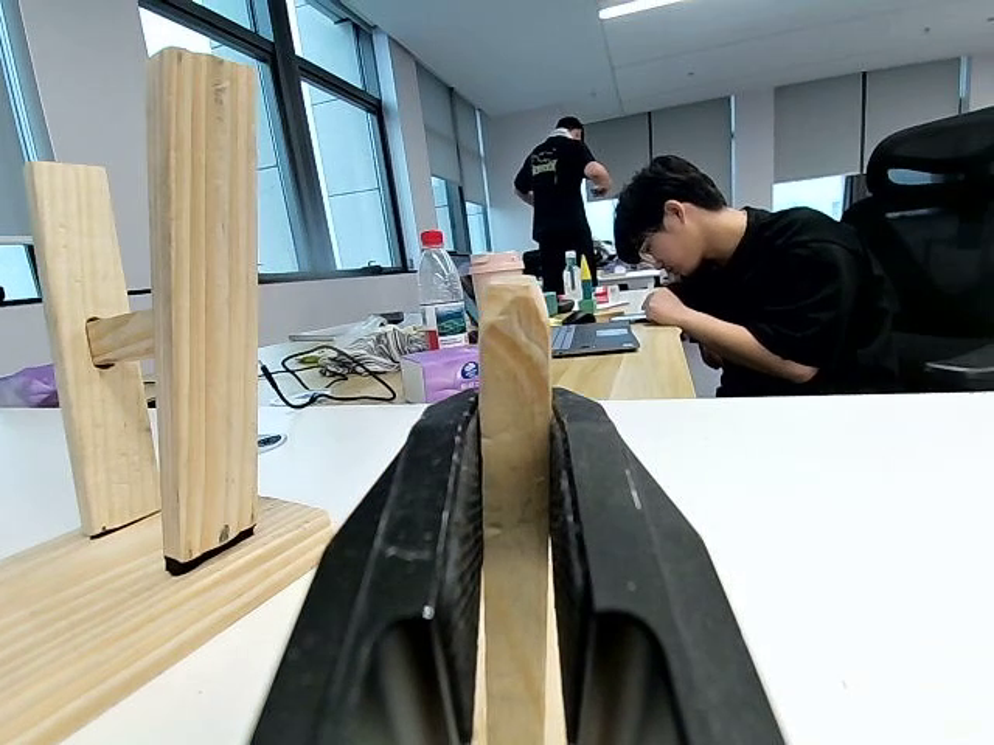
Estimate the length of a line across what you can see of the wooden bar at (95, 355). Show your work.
Physical span ≈ 19.7 cm
Edge pixels: (62, 164), (124, 523)
Apparent span = √((124 − 62)² + (523 − 164)²) = 364 px
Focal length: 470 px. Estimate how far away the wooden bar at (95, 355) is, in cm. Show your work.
Distance = focal length × physical span / apparent span = 470 × 19.7 / 364 = 25.4 cm
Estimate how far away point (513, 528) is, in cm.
8.7
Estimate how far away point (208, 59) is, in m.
0.174
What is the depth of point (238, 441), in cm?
21.4
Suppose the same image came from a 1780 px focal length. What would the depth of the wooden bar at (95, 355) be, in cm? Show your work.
Distance = focal length × physical span / apparent span = 1780 × 19.7 / 364 = 96.3 cm
